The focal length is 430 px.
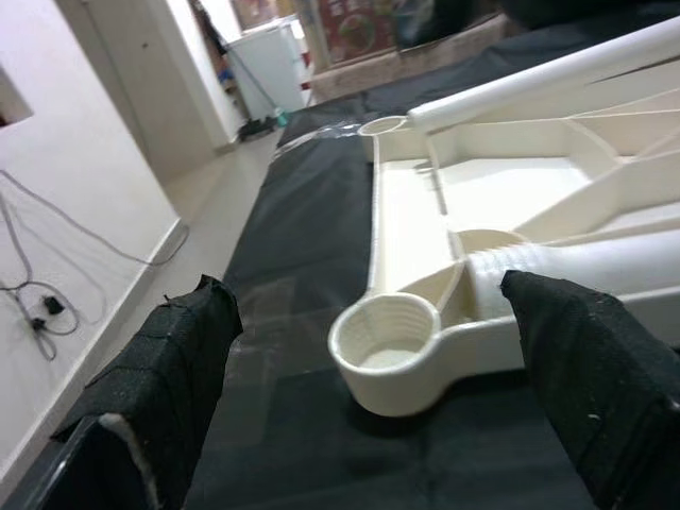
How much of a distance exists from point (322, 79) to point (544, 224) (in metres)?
0.883

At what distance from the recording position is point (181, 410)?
2.89 inches

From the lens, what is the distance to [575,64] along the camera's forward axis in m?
0.378

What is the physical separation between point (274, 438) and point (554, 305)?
169 mm

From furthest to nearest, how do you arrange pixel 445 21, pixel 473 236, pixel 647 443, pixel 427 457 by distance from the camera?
pixel 445 21 → pixel 473 236 → pixel 427 457 → pixel 647 443

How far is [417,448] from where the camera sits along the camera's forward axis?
0.185 meters

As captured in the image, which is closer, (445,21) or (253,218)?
(253,218)

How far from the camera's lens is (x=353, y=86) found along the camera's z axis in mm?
1028

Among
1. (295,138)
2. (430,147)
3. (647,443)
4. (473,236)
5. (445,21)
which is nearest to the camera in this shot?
(647,443)

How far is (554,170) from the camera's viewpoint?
340 mm

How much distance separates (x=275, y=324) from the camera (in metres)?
0.285

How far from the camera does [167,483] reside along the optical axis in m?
0.069

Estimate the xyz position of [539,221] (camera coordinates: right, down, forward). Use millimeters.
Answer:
(116, -20, 255)

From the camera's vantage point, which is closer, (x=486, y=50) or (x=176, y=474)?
(x=176, y=474)

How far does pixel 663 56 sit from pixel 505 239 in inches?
11.05

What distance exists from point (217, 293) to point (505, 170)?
0.321m

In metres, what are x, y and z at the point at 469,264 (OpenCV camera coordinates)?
(0.060, 0.005, 0.207)

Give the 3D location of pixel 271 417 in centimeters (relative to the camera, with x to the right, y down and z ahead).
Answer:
(-3.7, 8.4, 22.3)

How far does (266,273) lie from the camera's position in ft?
1.125

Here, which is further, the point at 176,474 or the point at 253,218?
the point at 253,218

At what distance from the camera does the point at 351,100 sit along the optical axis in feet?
2.443

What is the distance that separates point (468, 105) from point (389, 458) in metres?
0.322

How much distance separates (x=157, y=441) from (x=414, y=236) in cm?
25.5
